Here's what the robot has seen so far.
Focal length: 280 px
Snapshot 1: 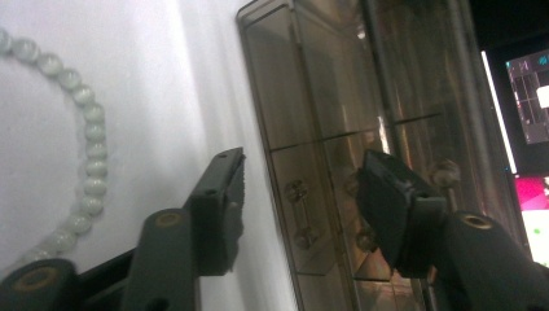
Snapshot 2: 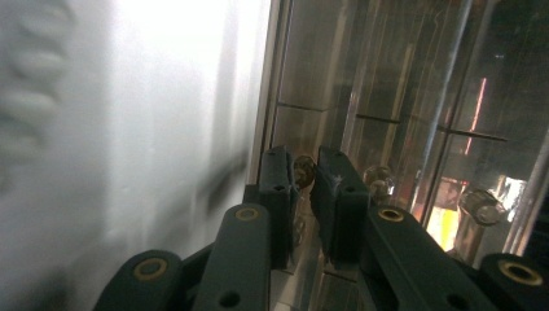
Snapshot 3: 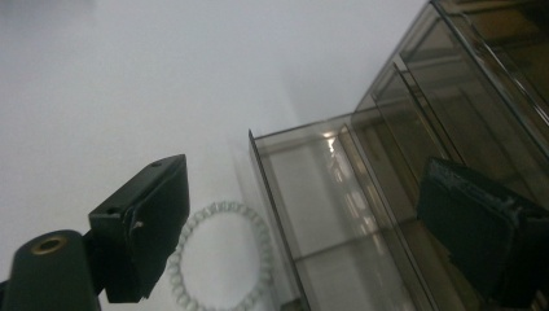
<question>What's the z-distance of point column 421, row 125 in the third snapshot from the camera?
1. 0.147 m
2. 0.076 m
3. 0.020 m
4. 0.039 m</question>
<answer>1</answer>
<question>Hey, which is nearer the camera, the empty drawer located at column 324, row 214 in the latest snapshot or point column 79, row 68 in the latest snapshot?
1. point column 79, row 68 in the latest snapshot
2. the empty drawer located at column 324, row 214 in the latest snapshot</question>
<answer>2</answer>
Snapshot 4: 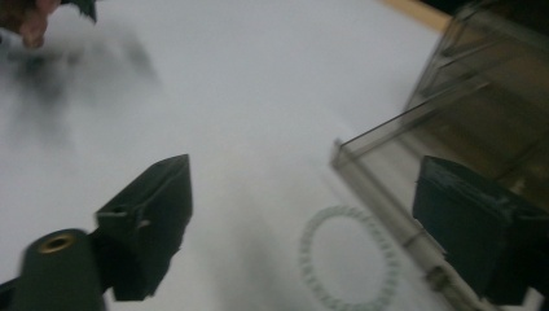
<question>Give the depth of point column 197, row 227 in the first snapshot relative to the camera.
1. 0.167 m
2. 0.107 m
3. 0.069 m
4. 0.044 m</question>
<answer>3</answer>
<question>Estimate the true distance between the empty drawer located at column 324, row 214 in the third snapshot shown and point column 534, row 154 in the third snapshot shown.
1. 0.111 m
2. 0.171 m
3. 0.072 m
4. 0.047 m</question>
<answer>1</answer>
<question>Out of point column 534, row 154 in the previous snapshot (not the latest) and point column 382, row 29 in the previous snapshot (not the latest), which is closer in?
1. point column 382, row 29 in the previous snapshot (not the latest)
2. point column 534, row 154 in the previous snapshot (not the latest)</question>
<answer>2</answer>
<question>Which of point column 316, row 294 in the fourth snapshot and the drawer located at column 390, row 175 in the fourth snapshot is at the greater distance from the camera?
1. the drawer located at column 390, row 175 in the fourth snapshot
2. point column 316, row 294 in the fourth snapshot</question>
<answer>1</answer>
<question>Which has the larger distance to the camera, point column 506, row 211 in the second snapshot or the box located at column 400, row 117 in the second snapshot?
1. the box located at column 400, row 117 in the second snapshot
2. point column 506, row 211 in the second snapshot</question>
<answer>1</answer>
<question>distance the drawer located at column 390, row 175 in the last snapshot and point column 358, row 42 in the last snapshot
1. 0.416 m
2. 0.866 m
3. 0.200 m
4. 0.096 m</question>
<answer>3</answer>
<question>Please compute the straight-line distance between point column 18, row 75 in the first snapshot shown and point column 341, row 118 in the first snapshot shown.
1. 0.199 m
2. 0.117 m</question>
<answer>2</answer>
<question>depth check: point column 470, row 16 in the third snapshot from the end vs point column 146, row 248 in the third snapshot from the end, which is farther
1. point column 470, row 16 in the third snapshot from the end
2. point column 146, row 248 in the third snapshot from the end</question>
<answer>1</answer>
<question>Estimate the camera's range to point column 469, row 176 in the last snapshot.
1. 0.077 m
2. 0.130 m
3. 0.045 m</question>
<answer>1</answer>
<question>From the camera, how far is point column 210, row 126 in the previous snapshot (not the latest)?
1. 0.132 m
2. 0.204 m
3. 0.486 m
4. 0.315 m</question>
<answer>2</answer>
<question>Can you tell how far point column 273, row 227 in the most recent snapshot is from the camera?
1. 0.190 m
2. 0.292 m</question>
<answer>1</answer>
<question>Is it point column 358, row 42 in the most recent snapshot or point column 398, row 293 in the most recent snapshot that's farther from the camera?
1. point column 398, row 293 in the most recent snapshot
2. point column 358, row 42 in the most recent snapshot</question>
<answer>2</answer>
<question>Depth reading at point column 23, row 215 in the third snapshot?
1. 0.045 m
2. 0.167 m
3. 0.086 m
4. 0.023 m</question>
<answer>2</answer>
